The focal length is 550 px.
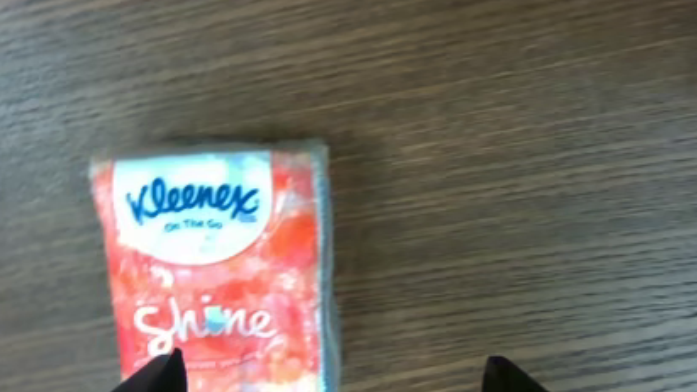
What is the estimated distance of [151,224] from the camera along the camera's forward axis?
122 mm

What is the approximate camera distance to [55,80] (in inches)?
5.65

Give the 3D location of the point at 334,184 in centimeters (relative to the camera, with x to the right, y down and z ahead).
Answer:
(-0.4, -0.3, 14.8)

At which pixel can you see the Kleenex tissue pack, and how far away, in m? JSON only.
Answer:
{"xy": [216, 284], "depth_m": 0.128}

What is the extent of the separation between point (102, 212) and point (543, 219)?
112 mm

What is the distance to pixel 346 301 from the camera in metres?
0.156

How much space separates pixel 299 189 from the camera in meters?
0.122

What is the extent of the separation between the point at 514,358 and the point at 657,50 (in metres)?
0.091

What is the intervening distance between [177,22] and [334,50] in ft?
0.136

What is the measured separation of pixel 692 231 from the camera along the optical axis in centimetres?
15.0

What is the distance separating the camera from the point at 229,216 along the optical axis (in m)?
0.122

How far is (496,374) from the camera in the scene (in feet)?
0.287

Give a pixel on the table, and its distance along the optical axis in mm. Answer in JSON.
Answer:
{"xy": [643, 78], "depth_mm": 141}

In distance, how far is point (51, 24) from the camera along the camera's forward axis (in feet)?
0.460

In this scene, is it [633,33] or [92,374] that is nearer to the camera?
[633,33]

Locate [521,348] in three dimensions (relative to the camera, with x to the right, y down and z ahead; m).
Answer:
(0.049, 0.043, 0.158)

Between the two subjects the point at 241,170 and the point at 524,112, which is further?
the point at 524,112

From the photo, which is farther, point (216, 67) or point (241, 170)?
point (216, 67)

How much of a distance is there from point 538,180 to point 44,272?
0.461 ft
